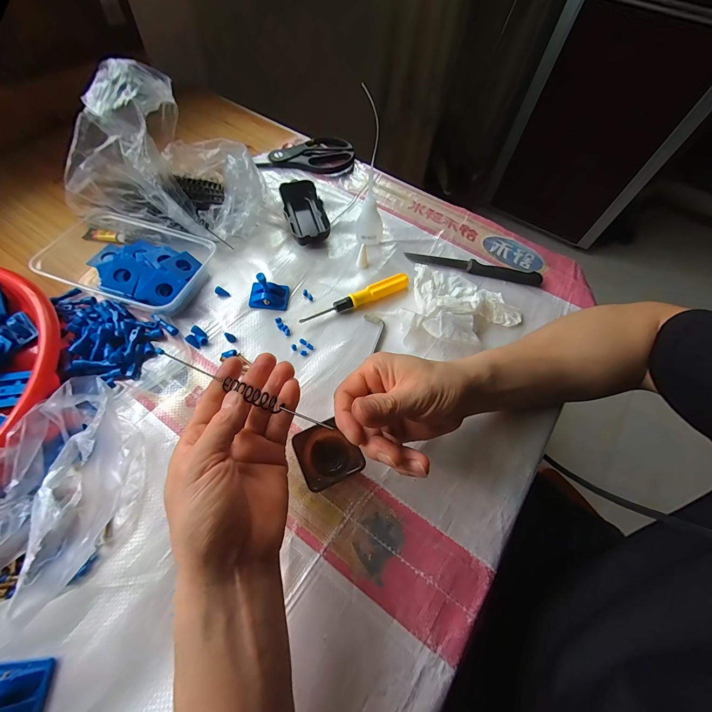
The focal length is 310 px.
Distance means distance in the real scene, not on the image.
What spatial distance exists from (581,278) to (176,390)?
0.526 metres

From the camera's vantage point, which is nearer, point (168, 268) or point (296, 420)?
point (296, 420)

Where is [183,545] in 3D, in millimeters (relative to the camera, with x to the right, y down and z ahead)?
(-94, 104, 172)

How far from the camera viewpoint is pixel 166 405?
32.2 centimetres

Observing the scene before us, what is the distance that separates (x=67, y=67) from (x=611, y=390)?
929 mm

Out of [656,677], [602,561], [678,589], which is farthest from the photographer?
[602,561]

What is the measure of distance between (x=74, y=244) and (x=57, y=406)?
0.276 meters

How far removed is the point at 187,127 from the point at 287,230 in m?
0.356

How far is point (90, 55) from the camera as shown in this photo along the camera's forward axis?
53.3cm

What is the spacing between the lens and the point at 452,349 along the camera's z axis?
0.354 m

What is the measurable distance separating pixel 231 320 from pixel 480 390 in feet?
0.920

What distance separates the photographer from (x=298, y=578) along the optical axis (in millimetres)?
255

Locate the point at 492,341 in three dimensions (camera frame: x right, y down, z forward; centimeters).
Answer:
(16.2, -1.8, 37.5)

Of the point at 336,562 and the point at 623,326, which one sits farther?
the point at 623,326

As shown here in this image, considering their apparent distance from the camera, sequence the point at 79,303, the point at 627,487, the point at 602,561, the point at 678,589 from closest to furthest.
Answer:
the point at 678,589, the point at 602,561, the point at 79,303, the point at 627,487

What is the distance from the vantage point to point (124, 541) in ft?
0.871

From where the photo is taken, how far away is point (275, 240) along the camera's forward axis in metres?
0.439

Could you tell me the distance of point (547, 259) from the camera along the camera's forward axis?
1.434 feet

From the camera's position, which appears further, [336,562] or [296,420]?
[296,420]

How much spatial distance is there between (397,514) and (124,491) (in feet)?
0.793

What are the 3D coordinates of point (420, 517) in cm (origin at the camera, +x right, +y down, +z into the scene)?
(5.7, 14.3, 27.8)

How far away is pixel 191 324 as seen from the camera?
0.369 meters

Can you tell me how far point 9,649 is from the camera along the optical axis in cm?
22.9
